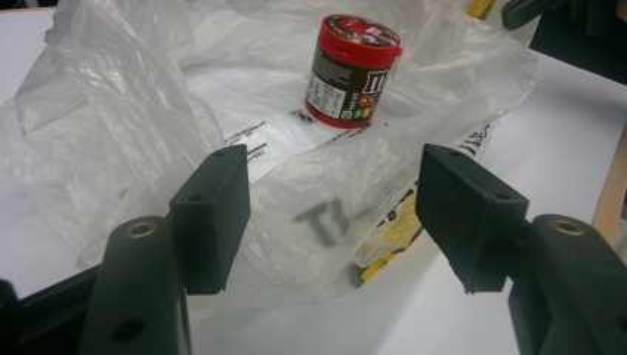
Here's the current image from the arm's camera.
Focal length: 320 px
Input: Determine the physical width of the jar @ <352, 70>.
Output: 0.060 metres
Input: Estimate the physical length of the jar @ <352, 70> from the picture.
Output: 0.088 metres
